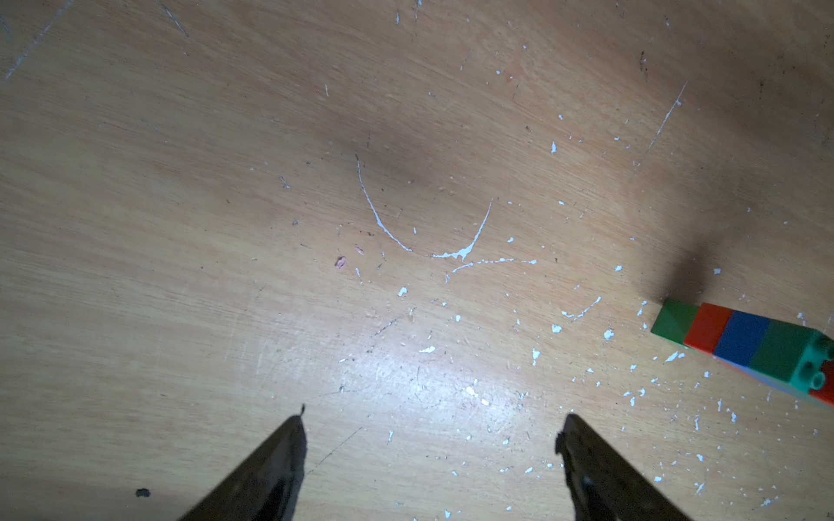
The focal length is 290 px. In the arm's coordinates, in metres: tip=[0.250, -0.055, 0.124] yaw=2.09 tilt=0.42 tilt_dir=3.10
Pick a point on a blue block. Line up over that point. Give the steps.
Blue block: pixel (739, 342)
Where the gripper would land: (385, 317)
Gap right in the image ≈ 0.217 m
Gap up in the image ≈ -0.009 m
Image right, in the arm's axes = (cos(yaw), sin(yaw)) = (cos(2.09), sin(2.09)) = (-0.496, 0.868)
Image up, in the arm's axes = (-sin(yaw), cos(yaw)) = (-0.868, -0.496)
Move = gap right × image right + gap up × image up = 0.217 × (-0.496, 0.868) + (-0.009) × (-0.868, -0.496) = (-0.100, 0.193) m
Goal = tip + move = (0.250, -0.055) + (-0.100, 0.193) = (0.150, 0.138) m
Distance to move = √((-0.100)² + 0.193²) = 0.217 m
Lined up before moving (within 0.02 m)? 0.217 ≥ 0.02, so no
